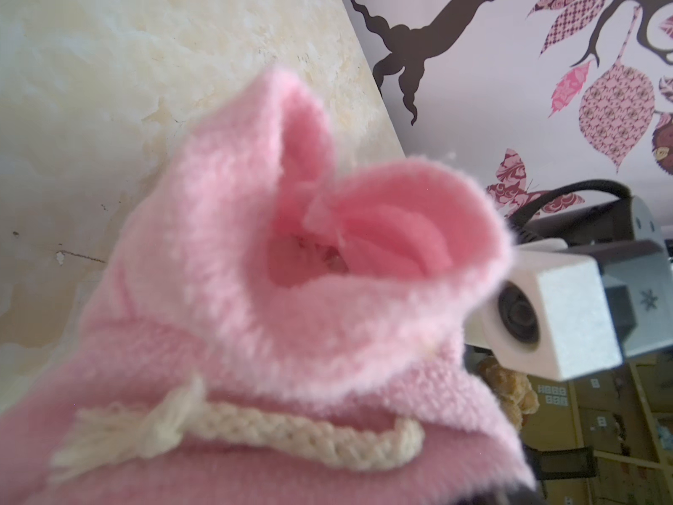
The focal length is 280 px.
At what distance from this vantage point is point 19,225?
0.479 ft

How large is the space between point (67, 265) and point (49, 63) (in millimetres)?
116

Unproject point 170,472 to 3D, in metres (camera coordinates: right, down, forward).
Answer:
(-0.029, 0.035, 0.049)

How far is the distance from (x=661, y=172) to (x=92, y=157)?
0.780m

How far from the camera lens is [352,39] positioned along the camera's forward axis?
474mm

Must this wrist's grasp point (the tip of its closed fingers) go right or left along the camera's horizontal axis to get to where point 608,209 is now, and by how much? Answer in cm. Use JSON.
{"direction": "right", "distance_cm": 14.7}

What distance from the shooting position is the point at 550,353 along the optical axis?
0.268ft

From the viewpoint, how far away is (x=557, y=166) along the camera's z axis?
546 millimetres

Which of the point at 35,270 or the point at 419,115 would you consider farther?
the point at 419,115

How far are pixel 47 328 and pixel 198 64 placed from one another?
0.217 meters

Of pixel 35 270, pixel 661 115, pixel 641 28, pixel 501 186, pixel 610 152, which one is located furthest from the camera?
pixel 501 186

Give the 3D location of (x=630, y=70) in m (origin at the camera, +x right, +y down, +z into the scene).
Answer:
(0.451, -0.261, 0.433)

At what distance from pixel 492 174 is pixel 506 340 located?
0.604 metres

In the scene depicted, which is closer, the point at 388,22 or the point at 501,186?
the point at 388,22

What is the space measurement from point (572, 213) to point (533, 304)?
0.118 metres

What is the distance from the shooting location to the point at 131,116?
0.637ft

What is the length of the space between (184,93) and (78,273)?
0.503 ft

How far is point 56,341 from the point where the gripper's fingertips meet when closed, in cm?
16.1

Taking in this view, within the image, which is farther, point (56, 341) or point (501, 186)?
point (501, 186)

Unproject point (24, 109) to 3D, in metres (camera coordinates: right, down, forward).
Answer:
(-0.178, -0.076, 0.152)

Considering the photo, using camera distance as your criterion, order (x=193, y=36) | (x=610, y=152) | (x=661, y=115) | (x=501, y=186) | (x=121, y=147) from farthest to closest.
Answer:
(x=501, y=186), (x=610, y=152), (x=661, y=115), (x=193, y=36), (x=121, y=147)

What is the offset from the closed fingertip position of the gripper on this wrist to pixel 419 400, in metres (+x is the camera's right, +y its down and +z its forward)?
(0.020, -0.020, -0.039)

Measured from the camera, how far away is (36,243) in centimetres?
15.1

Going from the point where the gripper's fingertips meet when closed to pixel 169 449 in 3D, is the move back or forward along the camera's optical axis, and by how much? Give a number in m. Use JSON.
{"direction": "back", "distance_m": 0.046}

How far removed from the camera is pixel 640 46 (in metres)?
0.415

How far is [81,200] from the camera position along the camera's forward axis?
0.167 meters

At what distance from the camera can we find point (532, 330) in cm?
8.9
